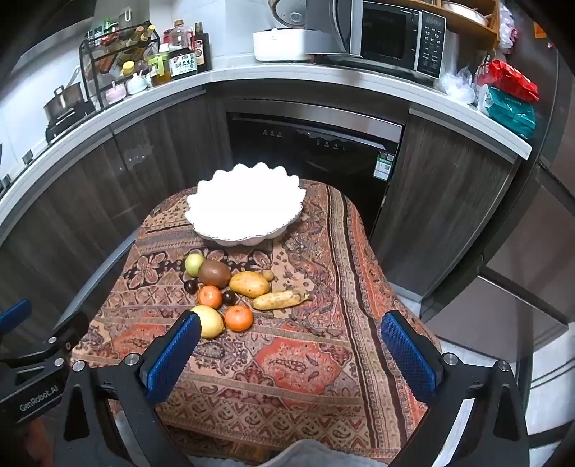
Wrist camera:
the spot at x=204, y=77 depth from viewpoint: 52.3 cm
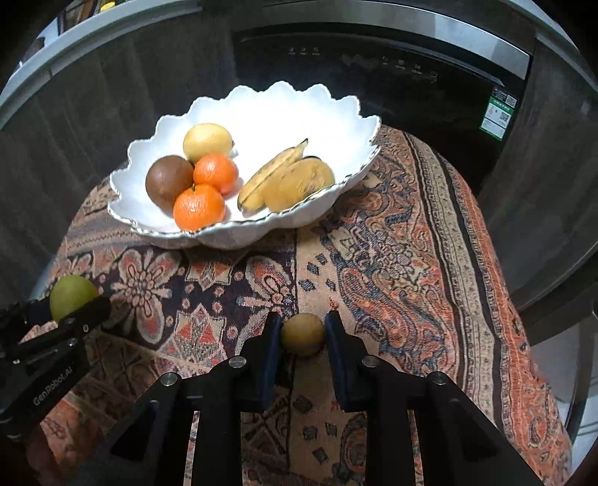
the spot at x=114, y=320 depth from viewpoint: 15.5 cm
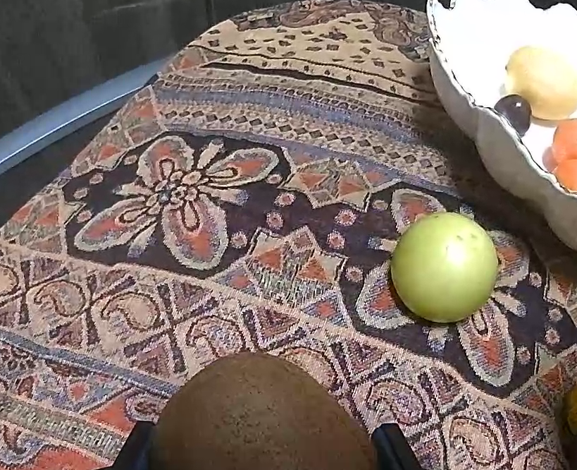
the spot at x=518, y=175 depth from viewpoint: 18.8 cm
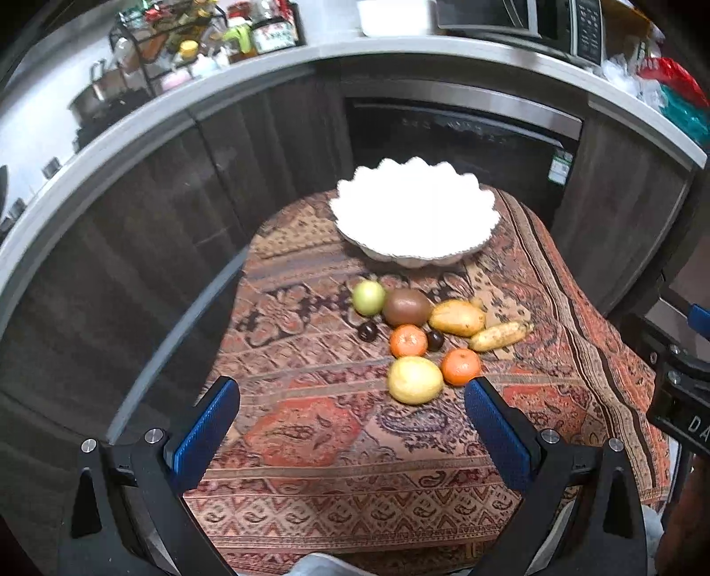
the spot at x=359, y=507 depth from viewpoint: 21.9 cm
